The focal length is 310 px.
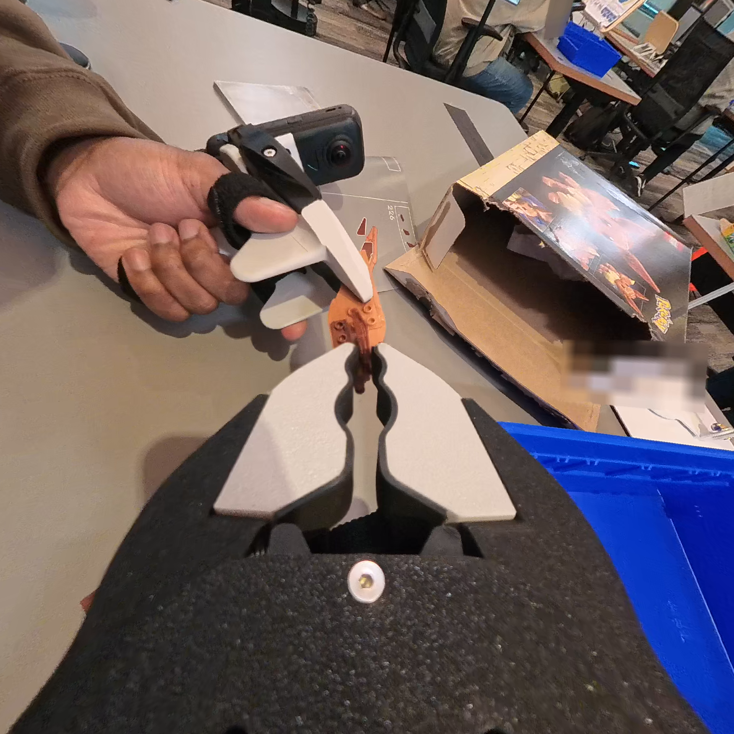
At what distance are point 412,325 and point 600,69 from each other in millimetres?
2515

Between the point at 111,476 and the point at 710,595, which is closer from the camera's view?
the point at 111,476

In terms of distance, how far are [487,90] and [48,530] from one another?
8.233 feet

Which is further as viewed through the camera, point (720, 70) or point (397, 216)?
point (720, 70)

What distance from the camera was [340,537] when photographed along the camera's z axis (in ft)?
0.635

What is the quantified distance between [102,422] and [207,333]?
3.26 inches

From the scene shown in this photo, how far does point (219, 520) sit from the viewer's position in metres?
0.062

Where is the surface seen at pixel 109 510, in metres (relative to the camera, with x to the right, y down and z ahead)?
(-0.138, 0.077, 0.165)

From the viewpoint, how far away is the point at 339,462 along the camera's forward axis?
0.244 ft

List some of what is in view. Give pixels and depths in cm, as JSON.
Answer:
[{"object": "blue bin", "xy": [635, 536], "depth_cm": 26.3}, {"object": "printed sheet", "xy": [377, 206], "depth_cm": 32.4}, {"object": "grey table", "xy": [99, 397], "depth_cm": 18.7}, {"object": "printed lid", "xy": [595, 222], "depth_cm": 34.6}]

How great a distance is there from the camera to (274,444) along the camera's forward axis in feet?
0.259

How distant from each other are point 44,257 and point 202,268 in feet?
0.457

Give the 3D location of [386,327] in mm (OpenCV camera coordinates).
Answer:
(18, -37, 286)

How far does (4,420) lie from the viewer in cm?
16.8

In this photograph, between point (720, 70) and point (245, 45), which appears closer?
point (245, 45)

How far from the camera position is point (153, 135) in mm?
248

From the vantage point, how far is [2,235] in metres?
0.212

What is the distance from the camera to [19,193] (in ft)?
0.596
